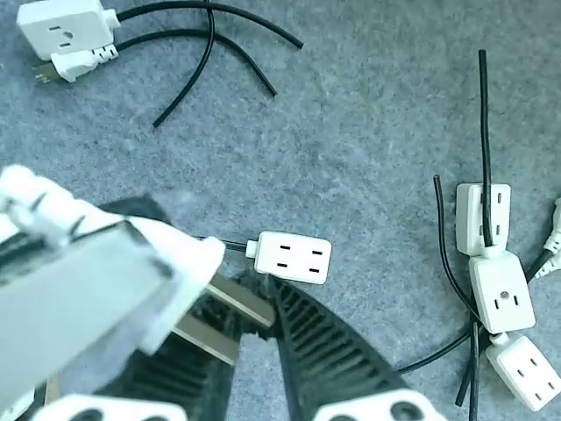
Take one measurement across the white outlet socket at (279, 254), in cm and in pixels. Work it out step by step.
Actual size ≈ 5.8 cm
Edges: (245, 249), (329, 263)
Size in pixels = √((329 - 245)² + (263 - 249)²) = 85 px
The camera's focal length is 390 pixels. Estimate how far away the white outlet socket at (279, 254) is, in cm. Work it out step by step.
Distance from the camera = focal length · actual size / size in pixels = 390 · 5.8 / 85 = 26.6 cm
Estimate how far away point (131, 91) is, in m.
0.273
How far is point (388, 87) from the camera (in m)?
0.284
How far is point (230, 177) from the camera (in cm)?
27.9
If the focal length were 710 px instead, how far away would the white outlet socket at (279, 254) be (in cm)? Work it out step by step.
Distance from the camera = focal length · actual size / size in pixels = 710 · 5.8 / 85 = 48.4 cm
